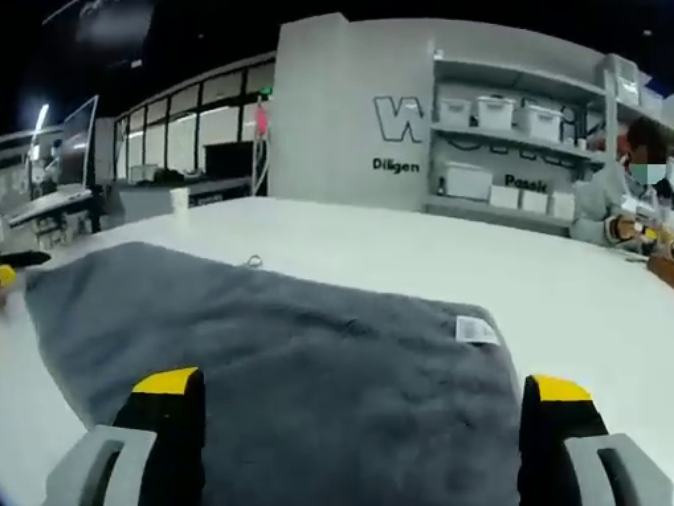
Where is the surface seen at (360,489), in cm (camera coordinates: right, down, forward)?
(1.1, 13.8, 12.0)

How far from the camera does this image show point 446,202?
6.651 ft

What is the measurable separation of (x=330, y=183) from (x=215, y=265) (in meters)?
2.532

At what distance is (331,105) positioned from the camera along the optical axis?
8.309 ft

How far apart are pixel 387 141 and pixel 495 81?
121.4 cm

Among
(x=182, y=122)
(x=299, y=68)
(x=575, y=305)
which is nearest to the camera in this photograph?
(x=575, y=305)

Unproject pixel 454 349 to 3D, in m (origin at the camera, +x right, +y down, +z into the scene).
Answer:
(0.111, 0.092, 0.238)

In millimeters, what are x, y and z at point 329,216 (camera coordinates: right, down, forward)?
(-24, -109, 838)

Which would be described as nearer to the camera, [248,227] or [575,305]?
[575,305]

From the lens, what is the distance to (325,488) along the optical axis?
0.121 metres

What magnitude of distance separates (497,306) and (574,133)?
2.753m

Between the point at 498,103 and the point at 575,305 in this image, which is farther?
the point at 498,103

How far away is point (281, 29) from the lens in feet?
7.758

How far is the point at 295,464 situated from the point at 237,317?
7.21 inches

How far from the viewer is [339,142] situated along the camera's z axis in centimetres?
269.7

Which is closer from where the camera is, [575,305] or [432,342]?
[432,342]

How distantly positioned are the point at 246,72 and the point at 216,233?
3.923m

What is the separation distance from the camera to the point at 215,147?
3.700 m

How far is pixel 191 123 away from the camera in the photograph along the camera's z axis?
3.998m

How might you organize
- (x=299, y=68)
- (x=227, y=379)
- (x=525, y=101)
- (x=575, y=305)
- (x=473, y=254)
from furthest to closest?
1. (x=299, y=68)
2. (x=525, y=101)
3. (x=473, y=254)
4. (x=575, y=305)
5. (x=227, y=379)

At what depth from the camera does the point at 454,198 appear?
6.578 ft

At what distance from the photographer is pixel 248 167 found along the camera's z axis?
3.545 metres

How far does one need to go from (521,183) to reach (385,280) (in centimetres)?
247.2
